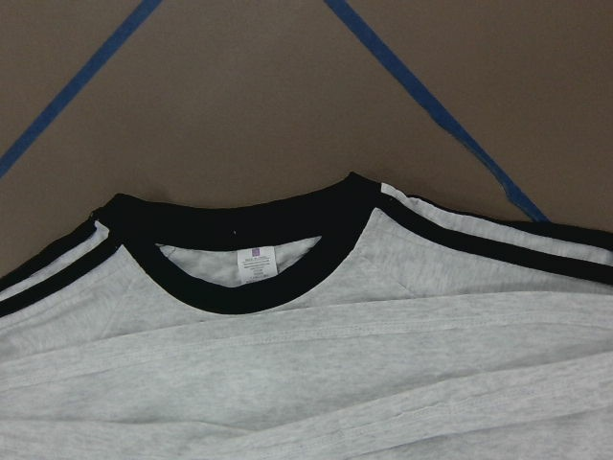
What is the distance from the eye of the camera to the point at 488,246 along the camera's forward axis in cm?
28.3

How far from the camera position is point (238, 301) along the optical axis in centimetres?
30.3

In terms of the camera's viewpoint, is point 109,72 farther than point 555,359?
Yes

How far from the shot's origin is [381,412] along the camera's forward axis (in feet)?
0.958

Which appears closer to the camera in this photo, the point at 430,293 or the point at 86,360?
the point at 430,293

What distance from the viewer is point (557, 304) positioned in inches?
10.94

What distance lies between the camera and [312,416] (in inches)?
11.73

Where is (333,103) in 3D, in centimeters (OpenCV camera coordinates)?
(1.7, -8.2, 28.9)

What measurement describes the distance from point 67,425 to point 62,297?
94 millimetres

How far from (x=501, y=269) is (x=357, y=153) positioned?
0.118m

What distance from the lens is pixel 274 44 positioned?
0.955 ft

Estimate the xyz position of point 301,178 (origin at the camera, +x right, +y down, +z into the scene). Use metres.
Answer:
(-0.004, -0.033, 0.294)

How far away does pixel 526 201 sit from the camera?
0.279 metres

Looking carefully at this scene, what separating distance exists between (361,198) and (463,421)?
15.9 cm

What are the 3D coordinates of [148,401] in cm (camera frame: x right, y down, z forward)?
(-11.2, 12.2, 31.3)

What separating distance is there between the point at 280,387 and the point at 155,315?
3.93 inches

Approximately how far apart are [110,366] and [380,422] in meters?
0.193

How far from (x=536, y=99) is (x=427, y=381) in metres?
0.192

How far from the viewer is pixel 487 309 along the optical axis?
28.3cm

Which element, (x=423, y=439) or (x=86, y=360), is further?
(x=86, y=360)

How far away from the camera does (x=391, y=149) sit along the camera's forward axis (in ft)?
0.940
